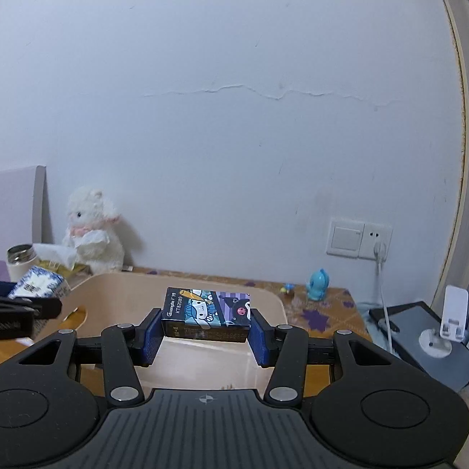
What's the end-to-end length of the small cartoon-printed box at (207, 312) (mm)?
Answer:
about 43mm
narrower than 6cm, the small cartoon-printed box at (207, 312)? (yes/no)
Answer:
yes
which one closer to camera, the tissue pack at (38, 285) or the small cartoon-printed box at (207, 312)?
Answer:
the small cartoon-printed box
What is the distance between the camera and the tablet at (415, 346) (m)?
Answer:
about 0.440m
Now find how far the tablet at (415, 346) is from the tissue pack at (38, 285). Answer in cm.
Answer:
about 67.8cm
